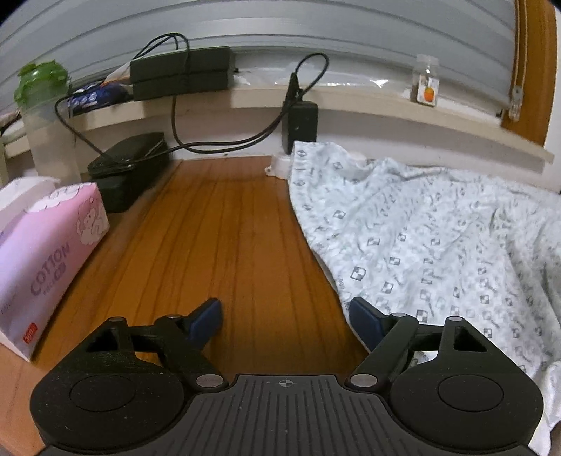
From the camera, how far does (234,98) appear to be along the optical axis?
311 mm

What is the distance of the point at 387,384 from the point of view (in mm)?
56

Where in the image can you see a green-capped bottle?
(46, 119)

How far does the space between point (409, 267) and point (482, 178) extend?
1.125 feet

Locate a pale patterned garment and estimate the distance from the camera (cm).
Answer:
[431,239], 22.9 cm

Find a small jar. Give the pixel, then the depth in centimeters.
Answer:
(426,84), 32.8 centimeters

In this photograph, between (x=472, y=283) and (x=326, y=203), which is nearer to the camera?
(x=472, y=283)

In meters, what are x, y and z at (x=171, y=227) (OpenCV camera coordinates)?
(-0.116, -0.009, 0.242)

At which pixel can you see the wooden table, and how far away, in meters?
(217, 232), 0.241 meters

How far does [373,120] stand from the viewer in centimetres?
38.9

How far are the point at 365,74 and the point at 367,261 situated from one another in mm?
382

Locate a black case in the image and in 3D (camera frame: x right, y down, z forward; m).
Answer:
[130,172], at (-0.182, -0.074, 0.256)

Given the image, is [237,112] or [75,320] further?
[237,112]

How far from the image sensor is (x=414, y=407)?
0.044m

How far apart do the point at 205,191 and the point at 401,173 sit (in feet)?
0.874

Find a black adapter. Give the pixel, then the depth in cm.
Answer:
(300, 121), 30.4 cm

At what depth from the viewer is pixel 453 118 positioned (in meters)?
0.347

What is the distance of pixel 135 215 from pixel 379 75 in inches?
18.24

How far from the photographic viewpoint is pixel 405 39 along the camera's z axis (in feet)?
1.168

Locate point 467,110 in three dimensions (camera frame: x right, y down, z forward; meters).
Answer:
(0.422, -0.298, 0.457)

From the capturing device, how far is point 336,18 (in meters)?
0.334

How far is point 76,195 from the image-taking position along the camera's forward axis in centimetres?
16.8

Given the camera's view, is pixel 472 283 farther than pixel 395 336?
Yes
